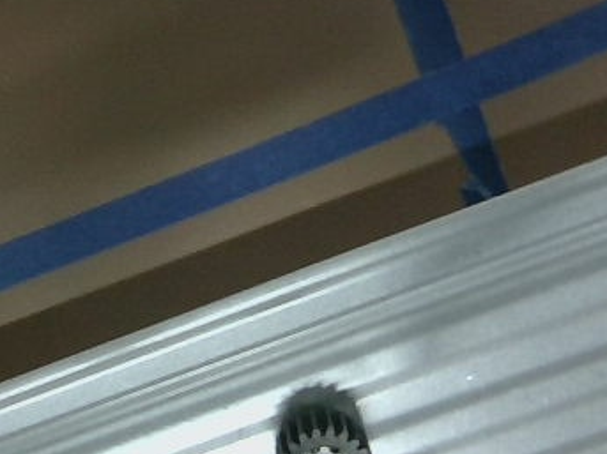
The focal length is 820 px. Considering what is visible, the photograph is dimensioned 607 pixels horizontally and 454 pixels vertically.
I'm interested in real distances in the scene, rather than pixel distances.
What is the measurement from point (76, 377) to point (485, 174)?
0.101 m

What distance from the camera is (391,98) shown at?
0.178m

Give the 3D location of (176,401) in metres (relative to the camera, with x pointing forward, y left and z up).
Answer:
(0.185, 0.029, -0.040)

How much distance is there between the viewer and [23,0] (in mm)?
171

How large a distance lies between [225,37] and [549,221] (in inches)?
3.15

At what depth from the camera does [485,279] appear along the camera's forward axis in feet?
0.602

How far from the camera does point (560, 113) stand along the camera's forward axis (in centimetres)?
18.1

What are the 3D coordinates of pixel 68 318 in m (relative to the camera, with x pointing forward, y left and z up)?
(0.182, 0.054, -0.021)

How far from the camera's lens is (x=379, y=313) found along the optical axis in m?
0.184

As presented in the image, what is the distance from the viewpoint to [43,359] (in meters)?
0.184

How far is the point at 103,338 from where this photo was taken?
0.184 meters

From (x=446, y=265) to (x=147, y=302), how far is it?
0.220 feet

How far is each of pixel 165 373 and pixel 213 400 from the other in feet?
0.041

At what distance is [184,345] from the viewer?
0.182 m

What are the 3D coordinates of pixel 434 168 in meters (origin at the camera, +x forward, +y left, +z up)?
(0.181, -0.028, 0.013)

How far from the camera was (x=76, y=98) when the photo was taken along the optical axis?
6.87 inches

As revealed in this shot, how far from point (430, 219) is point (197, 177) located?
0.052m

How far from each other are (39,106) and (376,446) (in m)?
0.108
